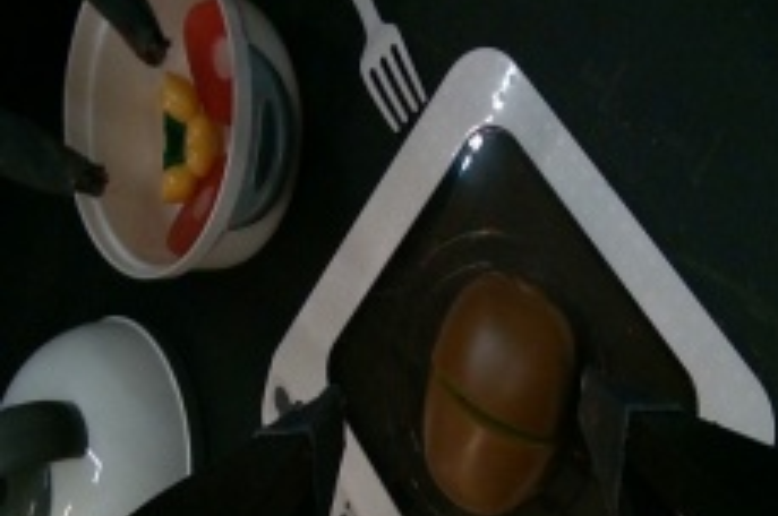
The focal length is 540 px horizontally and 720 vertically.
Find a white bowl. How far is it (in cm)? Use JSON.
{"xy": [110, 100], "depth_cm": 26.5}
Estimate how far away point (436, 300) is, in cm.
23.4
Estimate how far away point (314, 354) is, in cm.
25.1
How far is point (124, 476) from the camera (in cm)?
27.0
